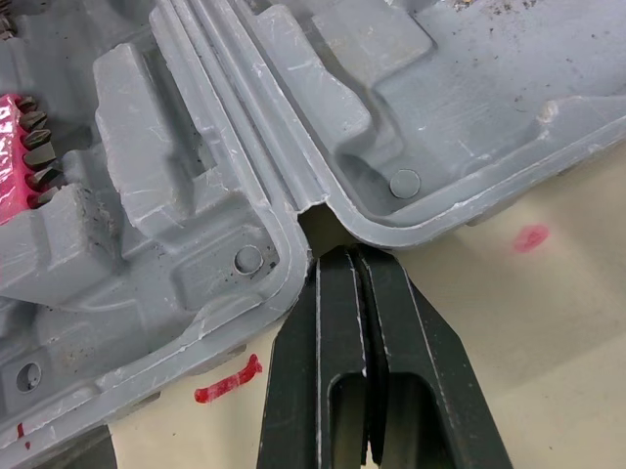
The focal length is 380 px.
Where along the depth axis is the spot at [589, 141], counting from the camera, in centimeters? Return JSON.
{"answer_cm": 7.7}
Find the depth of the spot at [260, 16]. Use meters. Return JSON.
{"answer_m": 0.113}
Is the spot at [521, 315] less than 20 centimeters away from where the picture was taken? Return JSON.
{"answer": true}
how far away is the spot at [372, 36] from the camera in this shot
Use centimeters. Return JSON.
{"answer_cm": 11.5}
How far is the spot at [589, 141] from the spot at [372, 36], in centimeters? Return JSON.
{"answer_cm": 6.8}
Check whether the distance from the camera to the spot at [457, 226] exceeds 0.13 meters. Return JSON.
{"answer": false}
